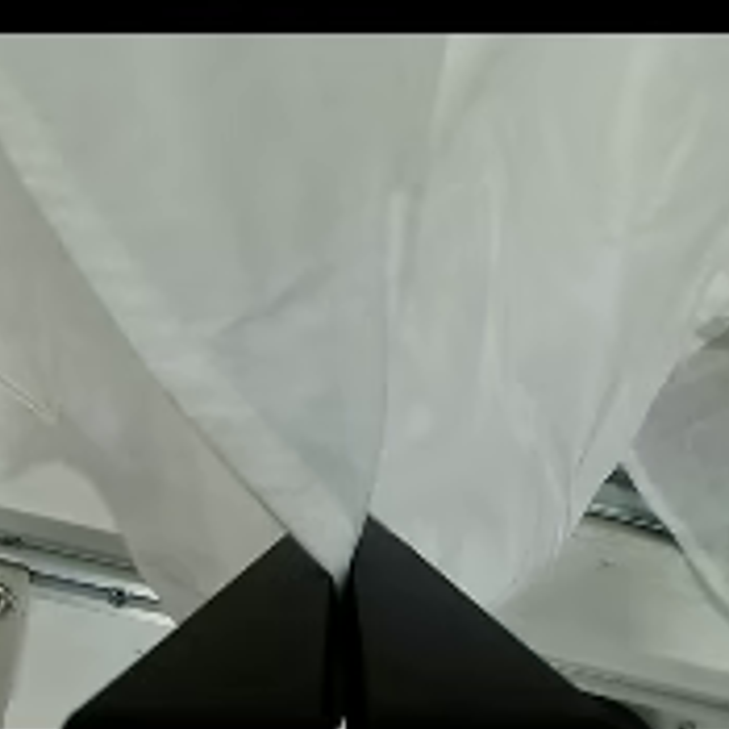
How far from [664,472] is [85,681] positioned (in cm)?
31.1

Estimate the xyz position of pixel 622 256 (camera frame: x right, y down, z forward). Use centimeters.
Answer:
(10.1, -4.2, 38.0)

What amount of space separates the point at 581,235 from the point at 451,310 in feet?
0.196

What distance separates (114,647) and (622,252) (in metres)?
0.312

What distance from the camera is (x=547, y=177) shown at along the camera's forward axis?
369 millimetres

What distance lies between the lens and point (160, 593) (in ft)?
1.492

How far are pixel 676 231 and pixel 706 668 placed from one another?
24.1cm

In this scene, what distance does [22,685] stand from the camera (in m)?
0.481

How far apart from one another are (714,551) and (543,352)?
17.1 cm

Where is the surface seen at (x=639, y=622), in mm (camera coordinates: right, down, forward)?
(140, 131, 481)

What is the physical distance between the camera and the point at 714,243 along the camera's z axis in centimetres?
38.0

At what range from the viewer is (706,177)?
37.3 centimetres

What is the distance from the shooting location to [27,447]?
444mm

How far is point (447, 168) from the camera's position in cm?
36.1

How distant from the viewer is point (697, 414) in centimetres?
45.6

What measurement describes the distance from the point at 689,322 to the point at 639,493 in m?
0.107

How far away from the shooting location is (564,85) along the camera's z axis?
36.5 centimetres

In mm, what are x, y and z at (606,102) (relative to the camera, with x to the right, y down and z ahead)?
(90, -97, 368)
